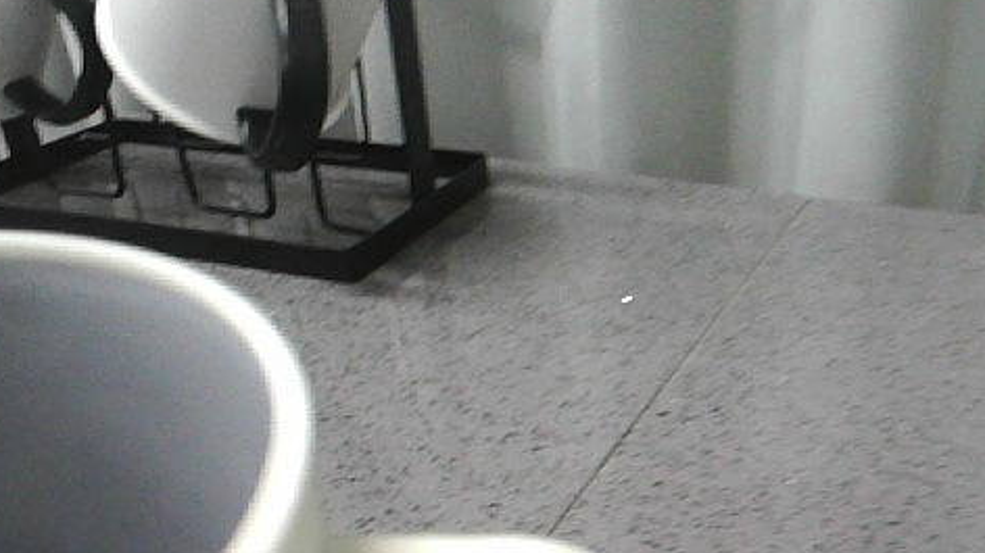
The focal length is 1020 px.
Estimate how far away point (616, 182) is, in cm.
49.6
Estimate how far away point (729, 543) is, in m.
0.26
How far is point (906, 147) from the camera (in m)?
0.48
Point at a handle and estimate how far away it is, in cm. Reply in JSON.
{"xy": [278, 134], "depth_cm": 33.9}
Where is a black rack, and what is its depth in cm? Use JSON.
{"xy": [426, 180], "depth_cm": 44.8}
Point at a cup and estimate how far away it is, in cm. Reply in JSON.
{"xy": [236, 34], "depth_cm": 34.1}
